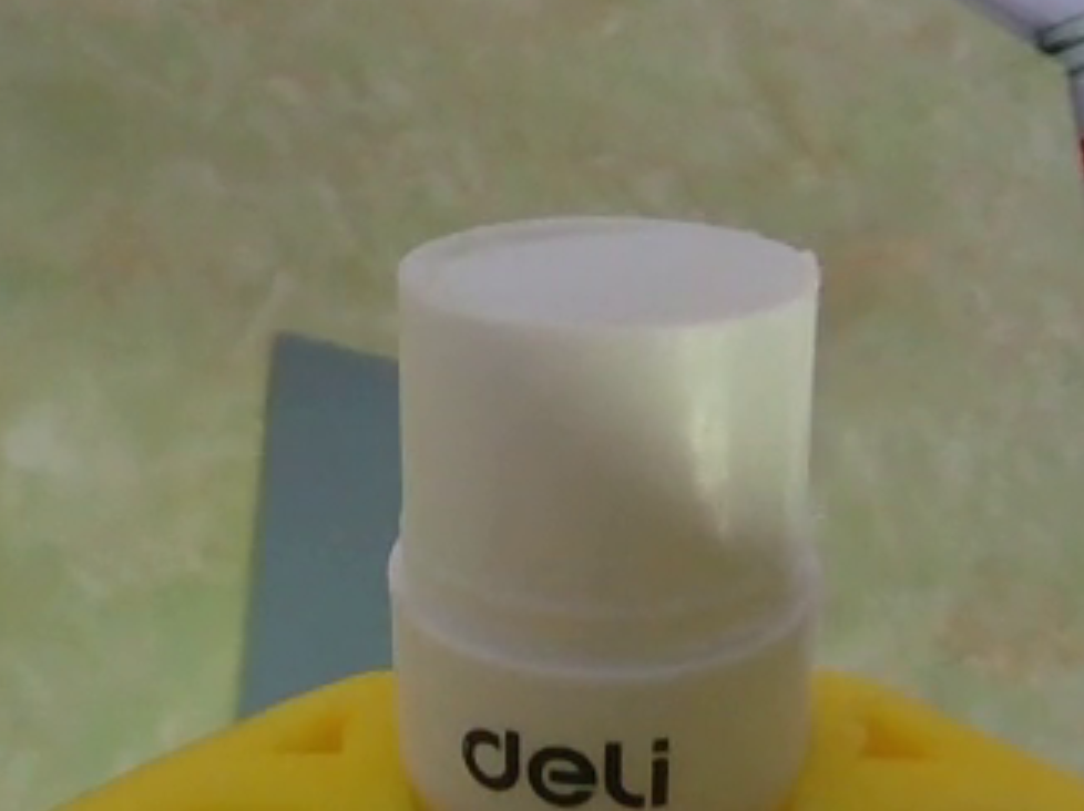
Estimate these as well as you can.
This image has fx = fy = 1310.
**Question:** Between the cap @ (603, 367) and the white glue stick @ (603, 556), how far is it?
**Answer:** 1.0 cm

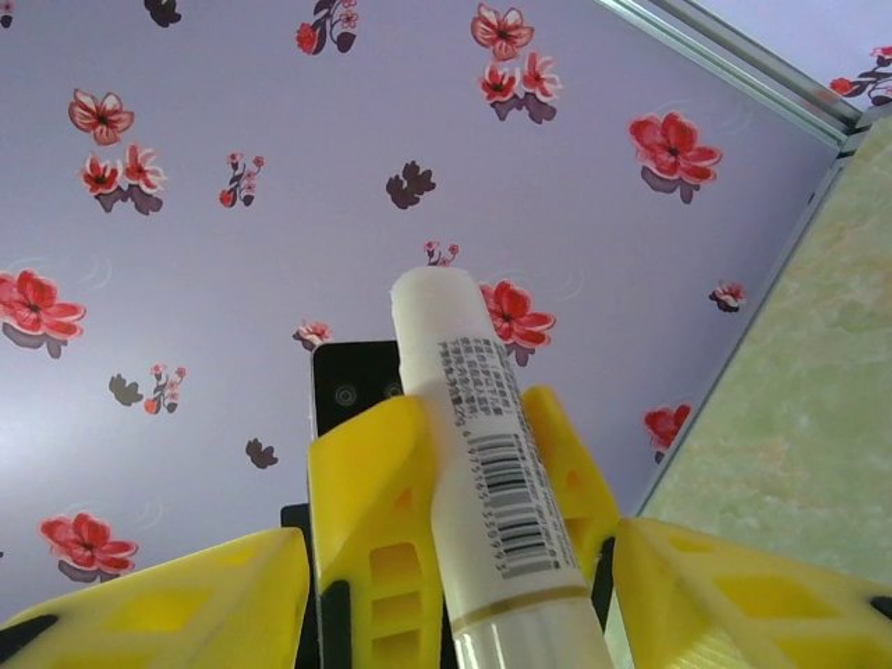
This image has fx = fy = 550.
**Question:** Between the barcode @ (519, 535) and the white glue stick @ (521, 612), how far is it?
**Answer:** 1.2 cm

